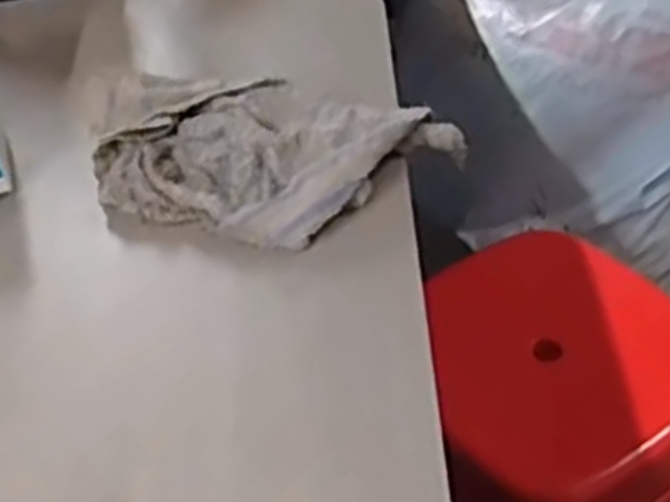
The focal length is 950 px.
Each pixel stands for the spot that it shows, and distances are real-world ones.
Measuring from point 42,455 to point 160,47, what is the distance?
41.7 centimetres

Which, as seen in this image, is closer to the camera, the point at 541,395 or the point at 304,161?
the point at 304,161

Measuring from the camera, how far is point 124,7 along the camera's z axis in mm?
856

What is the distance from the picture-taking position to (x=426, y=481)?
45.5cm

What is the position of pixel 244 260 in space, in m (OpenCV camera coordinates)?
(-0.055, 0.006, 0.591)

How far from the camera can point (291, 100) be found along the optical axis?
25.25 inches

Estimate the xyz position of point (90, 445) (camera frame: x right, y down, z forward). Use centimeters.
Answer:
(-12.5, 10.0, 48.5)

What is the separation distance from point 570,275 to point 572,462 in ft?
0.687

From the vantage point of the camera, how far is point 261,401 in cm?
49.6

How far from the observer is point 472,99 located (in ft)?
3.693

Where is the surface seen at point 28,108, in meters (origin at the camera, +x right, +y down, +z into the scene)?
(-0.229, -0.105, 0.732)

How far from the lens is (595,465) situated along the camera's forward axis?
0.776 m

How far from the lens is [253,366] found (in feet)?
1.684

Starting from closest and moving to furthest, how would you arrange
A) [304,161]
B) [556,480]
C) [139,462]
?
[139,462] < [304,161] < [556,480]

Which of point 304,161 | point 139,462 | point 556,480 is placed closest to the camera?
point 139,462

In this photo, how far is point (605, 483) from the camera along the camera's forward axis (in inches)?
30.07

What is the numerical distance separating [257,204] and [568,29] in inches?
22.72

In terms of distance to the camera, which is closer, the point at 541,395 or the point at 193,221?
the point at 193,221

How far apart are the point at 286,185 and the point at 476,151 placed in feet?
1.823

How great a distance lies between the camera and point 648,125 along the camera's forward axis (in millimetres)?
1082

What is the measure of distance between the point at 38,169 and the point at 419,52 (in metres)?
0.638

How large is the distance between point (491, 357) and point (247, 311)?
1.190ft

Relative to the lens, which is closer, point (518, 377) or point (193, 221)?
point (193, 221)
